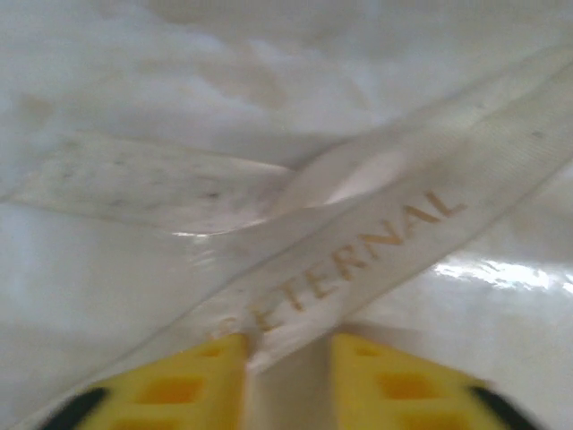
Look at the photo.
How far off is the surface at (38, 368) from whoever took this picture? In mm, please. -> 101 mm
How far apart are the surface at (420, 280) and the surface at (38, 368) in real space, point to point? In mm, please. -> 111 mm
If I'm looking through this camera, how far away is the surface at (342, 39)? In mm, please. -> 98 mm
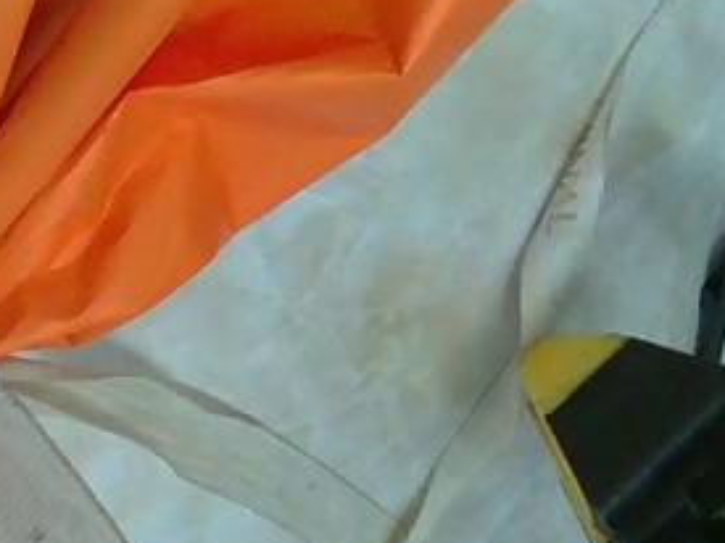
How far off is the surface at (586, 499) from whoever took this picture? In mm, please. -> 327 mm
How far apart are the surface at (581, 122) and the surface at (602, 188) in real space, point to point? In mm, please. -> 41 mm
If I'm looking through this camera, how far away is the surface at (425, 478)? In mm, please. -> 397 mm
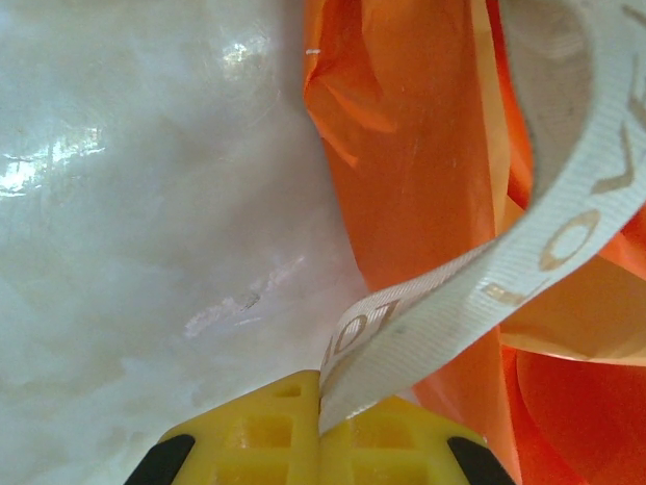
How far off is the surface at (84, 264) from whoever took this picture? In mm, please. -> 116 mm
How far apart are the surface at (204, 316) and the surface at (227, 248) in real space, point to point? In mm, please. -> 25 mm
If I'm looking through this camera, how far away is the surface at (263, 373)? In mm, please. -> 151 mm
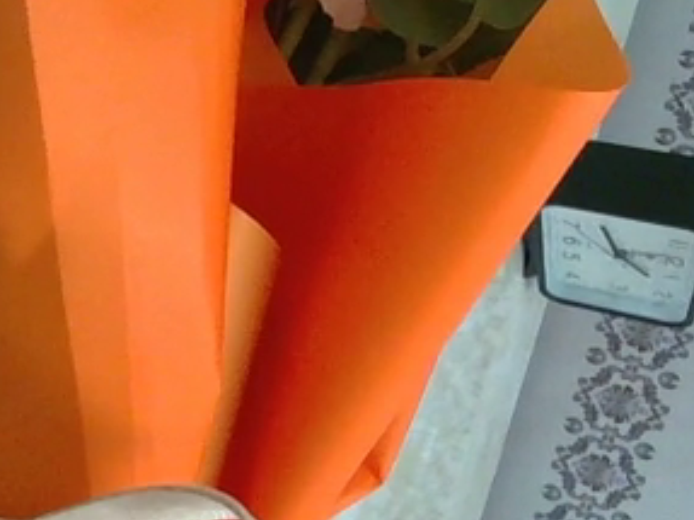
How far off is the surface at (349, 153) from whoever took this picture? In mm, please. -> 145 mm
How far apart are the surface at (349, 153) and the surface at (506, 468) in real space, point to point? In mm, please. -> 704 mm
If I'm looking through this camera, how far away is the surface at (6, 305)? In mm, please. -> 121 mm
